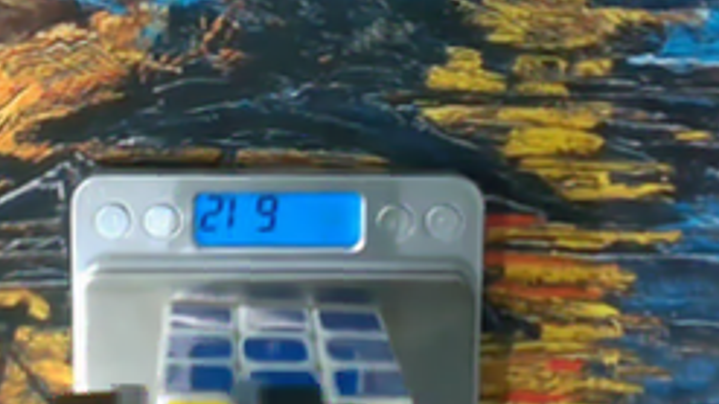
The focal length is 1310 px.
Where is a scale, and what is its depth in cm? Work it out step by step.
Position in the image: (266, 280)
Endpoints: (74, 312), (478, 312)
Apparent size = 478 - 74 = 404 px
Actual size ≈ 10.4 cm
Distance from the camera = focal length * actual size / apparent size = 1310 * 10.4 / 404 = 33.7 cm
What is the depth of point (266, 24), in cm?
33.7
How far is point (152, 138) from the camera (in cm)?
34.2
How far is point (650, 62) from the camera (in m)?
0.34
